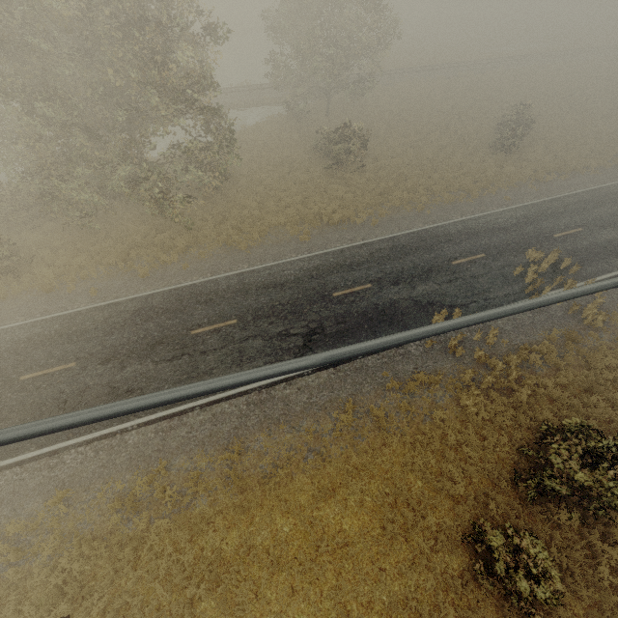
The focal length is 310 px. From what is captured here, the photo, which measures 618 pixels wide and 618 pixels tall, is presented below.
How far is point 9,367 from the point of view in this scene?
14.0m

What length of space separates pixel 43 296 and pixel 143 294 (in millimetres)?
5642

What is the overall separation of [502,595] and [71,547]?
529 inches

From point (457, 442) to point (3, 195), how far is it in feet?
92.8

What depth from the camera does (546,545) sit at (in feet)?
33.1

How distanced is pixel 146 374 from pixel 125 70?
13796 millimetres

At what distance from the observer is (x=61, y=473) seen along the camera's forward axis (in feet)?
37.6

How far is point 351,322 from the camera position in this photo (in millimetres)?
15367

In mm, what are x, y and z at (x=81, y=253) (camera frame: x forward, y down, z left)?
(19000, -3414, 13983)

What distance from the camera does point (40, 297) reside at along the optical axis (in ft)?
56.0

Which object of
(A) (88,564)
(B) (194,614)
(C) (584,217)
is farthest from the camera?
(C) (584,217)

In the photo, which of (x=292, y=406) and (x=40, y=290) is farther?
(x=40, y=290)

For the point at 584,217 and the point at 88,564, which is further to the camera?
the point at 584,217

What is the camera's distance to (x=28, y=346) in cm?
1475

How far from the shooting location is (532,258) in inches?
696

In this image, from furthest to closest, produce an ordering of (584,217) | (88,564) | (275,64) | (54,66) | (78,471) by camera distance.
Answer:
(275,64) > (584,217) > (54,66) > (78,471) > (88,564)

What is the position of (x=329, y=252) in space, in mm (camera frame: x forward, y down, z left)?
(18812, -3439, -1264)

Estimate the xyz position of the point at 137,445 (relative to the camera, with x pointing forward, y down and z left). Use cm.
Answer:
(1205, 533, 669)

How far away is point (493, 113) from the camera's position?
3216 cm

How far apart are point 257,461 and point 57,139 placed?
1887 centimetres

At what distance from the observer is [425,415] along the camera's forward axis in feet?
41.6

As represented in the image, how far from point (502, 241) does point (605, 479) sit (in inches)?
547

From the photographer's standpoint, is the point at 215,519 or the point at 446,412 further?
the point at 446,412
